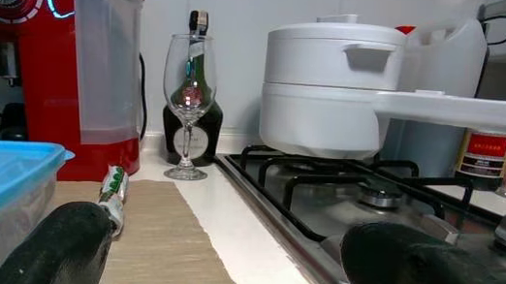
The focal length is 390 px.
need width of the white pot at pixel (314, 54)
7.4 cm
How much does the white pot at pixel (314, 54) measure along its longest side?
17.3 cm
